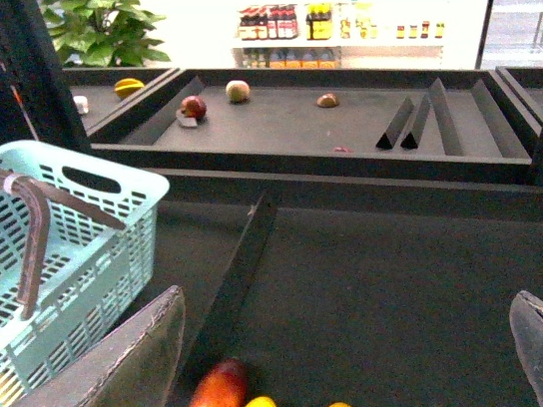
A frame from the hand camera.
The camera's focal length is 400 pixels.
Input: In the end effector's frame, what displacement reaches the red-yellow fruit at (216, 406)?
(A) 12.0 cm to the right, 34.0 cm down, 20.0 cm forward (B) 12.0 cm to the right, 34.0 cm up, 20.0 cm forward (C) 12.0 cm to the left, 34.0 cm up, 20.0 cm forward (D) 12.0 cm to the left, 34.0 cm down, 20.0 cm forward
Output: D
